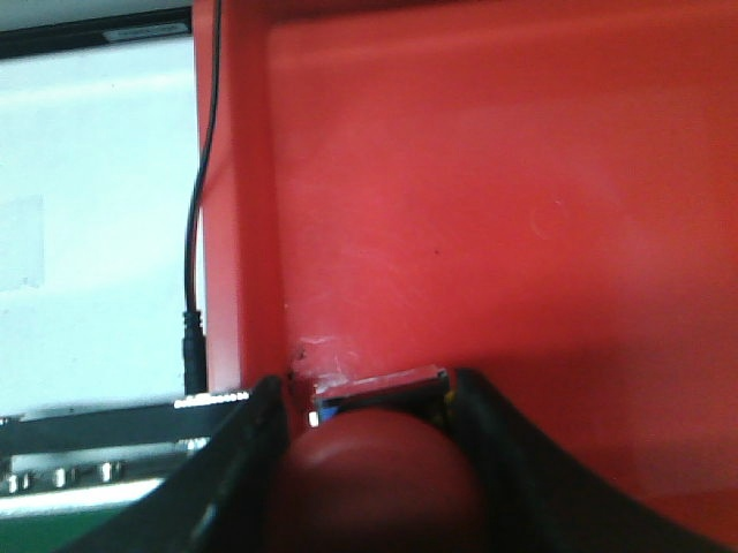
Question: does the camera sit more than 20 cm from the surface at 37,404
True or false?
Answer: true

